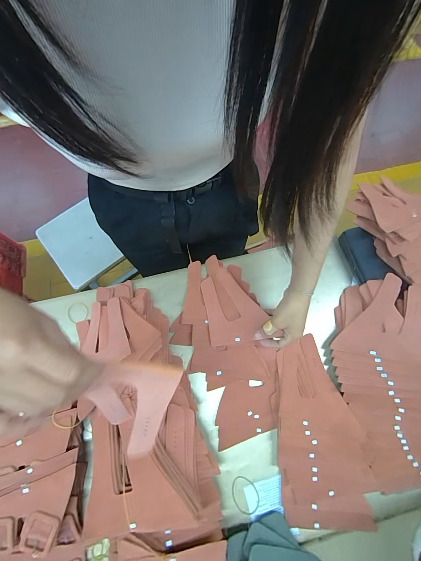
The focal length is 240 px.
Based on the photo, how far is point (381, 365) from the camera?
44.0cm

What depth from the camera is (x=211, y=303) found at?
522 millimetres

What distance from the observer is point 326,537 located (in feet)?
1.332

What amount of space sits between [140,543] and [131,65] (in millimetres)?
558

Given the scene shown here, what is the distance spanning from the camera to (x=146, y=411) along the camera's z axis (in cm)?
27.3

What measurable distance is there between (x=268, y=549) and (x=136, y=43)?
63.0 centimetres

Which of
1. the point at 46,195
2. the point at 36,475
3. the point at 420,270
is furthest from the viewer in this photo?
the point at 46,195

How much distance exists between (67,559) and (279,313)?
519mm

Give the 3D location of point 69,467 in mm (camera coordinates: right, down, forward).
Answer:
(-231, 306, 397)

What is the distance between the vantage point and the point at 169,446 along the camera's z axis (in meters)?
0.385

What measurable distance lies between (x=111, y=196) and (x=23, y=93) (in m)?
0.304

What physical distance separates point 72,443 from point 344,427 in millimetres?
483

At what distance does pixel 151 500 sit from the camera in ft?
1.119

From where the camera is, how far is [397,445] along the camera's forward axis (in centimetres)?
42.2

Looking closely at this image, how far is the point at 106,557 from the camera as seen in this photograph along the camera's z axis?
0.396 metres

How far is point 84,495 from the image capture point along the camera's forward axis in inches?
16.47

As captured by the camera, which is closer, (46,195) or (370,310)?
(370,310)

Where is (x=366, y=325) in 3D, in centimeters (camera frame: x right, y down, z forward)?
(30.6, 8.9, 47.6)

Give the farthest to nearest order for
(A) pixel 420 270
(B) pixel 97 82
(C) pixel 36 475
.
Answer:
(A) pixel 420 270 > (C) pixel 36 475 > (B) pixel 97 82

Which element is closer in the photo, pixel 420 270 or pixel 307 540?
pixel 307 540

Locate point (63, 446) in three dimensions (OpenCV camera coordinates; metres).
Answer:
(-0.248, 0.280, 0.409)

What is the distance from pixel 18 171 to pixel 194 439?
5.720 ft

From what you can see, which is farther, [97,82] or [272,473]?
[272,473]
